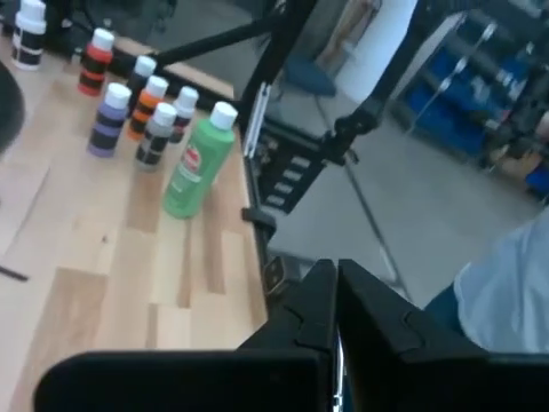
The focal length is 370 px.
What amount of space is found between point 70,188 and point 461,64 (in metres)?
5.009

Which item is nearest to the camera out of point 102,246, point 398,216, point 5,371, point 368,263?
point 5,371

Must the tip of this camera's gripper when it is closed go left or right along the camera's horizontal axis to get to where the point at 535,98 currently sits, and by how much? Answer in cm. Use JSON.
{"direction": "right", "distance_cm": 41.8}

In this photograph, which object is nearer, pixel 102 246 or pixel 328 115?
pixel 102 246

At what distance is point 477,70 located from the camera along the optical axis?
14.655ft

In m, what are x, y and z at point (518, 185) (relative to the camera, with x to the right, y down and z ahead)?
(3.992, -0.328, 5.678)

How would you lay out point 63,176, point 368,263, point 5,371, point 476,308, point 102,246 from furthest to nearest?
1. point 368,263
2. point 476,308
3. point 63,176
4. point 102,246
5. point 5,371

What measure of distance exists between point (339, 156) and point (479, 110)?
483.4 centimetres

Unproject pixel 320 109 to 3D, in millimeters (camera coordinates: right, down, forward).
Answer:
(478, -978, 3738)

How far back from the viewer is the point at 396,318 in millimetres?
67

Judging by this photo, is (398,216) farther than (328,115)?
No

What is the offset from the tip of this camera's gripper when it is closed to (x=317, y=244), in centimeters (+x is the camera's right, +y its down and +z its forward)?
(23.5, 20.4, 204.2)

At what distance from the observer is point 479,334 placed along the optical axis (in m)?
0.681

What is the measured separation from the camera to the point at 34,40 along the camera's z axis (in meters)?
0.562

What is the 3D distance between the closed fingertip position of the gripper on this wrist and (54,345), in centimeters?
32.3

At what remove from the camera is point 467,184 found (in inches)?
185.64

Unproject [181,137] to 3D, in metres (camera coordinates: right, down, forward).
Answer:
(-0.148, -0.110, 0.615)

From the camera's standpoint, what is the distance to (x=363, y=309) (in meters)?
0.075

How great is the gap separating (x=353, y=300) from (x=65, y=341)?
0.340 meters

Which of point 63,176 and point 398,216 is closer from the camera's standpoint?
point 63,176

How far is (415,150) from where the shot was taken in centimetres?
468.6

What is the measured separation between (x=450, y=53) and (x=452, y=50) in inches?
1.44

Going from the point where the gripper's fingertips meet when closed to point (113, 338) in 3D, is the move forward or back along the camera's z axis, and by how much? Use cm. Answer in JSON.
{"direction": "forward", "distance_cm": 25.3}

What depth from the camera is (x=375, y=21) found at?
14.198 ft

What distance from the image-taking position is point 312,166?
0.895 metres

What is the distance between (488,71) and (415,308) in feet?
17.927

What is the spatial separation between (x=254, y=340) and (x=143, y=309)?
0.370 m
